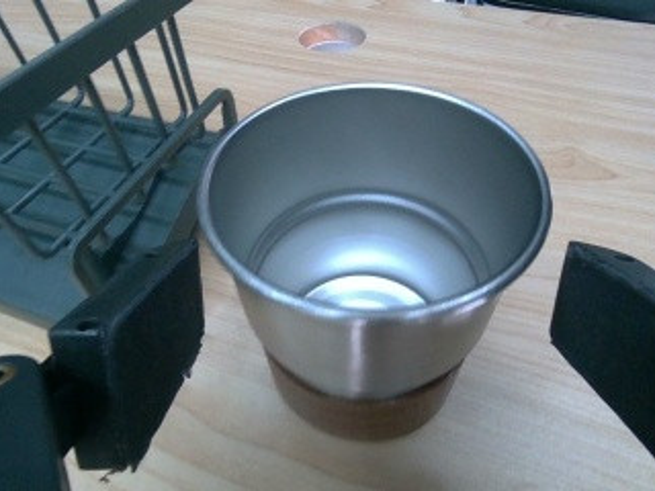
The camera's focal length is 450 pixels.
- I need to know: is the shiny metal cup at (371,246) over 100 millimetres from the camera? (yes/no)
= Yes.
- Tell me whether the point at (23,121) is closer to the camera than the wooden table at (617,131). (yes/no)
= Yes.
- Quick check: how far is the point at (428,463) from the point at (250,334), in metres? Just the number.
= 0.077
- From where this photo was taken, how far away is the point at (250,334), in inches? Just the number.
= 6.7
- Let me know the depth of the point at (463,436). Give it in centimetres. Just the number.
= 14.2
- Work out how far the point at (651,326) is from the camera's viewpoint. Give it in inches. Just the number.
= 2.6
